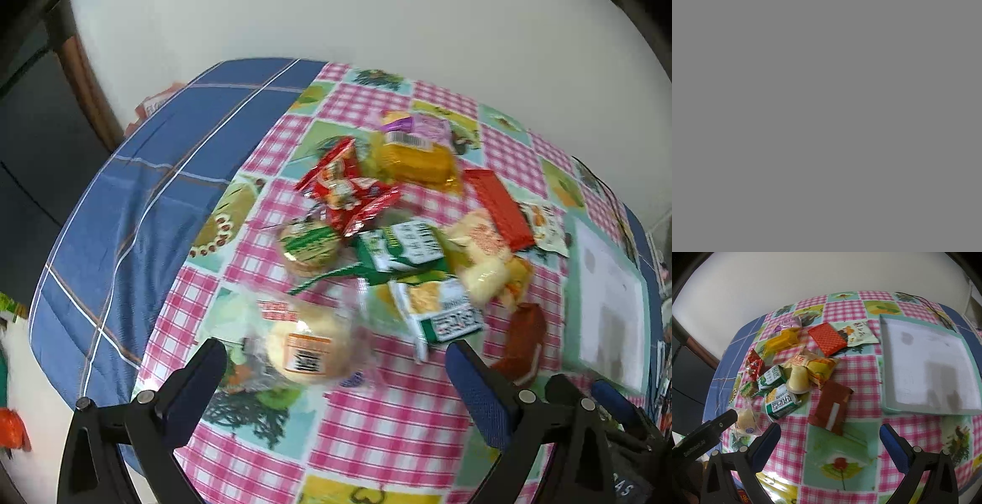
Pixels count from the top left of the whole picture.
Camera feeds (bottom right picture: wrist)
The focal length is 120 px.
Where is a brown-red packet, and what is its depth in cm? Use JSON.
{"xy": [831, 405], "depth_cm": 17.1}
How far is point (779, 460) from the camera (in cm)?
17.5
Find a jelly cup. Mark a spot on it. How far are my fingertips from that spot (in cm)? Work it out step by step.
Where the fingertips would meet: at (830, 421), depth ≈ 12.9 cm
Jelly cup: at (798, 380), depth ≈ 19.8 cm
Ahead = object depth - fingertip depth = 19.8 - 12.9 = 6.9 cm
Right of the fingertips ≈ -5.4 cm
Down from the fingertips ≈ -5.1 cm
Total distance = sqrt(ahead^2 + right^2 + down^2) = sqrt(6.9^2 + (-5.4)^2 + (-5.1)^2) = 10.1 cm
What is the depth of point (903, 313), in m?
0.25
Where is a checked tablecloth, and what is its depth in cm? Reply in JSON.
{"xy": [846, 302], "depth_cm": 31.3}
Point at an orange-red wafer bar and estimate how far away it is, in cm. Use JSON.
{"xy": [827, 339], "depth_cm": 25.2}
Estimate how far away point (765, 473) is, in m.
0.17
